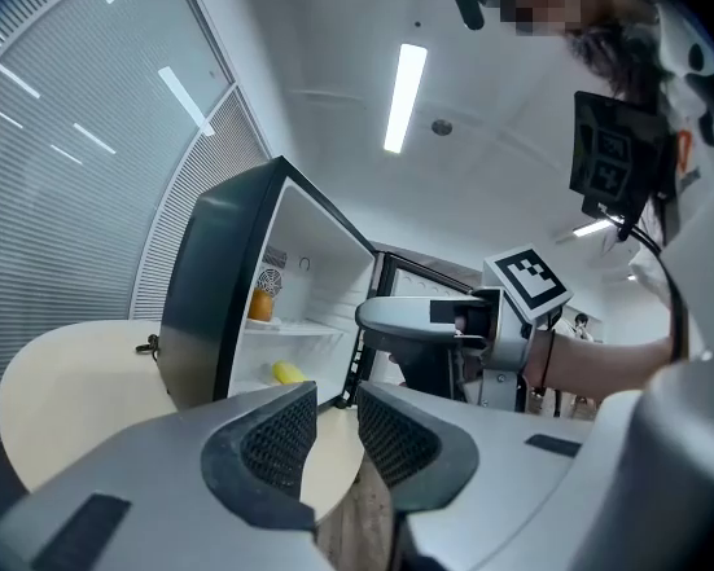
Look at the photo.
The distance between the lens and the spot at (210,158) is 3ft.
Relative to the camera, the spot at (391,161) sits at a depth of 9ft.
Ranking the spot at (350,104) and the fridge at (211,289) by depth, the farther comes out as the spot at (350,104).
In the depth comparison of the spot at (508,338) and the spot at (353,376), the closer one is the spot at (508,338).
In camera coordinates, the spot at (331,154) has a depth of 9ft.
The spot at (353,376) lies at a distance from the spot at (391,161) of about 11ft.
